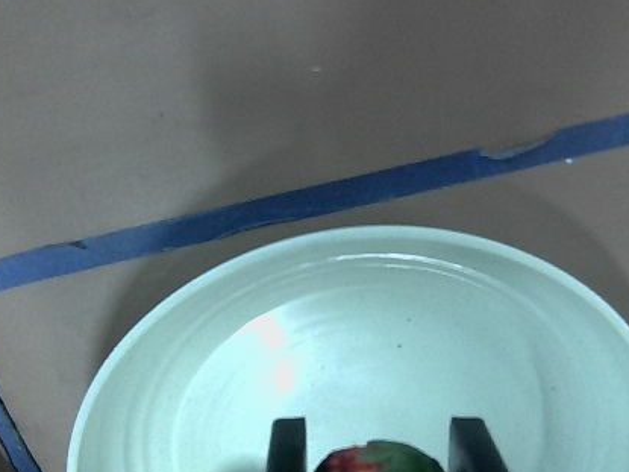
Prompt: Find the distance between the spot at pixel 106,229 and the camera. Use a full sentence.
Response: The spot at pixel 106,229 lies at roughly 215 millimetres from the camera.

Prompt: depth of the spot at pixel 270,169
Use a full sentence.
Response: Looking through the camera, the spot at pixel 270,169 is about 208 millimetres away.

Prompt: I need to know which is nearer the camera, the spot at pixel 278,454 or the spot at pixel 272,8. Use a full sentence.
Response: The spot at pixel 278,454 and the spot at pixel 272,8 differ in depth, and the closer of them is the spot at pixel 278,454.

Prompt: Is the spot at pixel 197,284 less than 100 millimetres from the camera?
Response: no

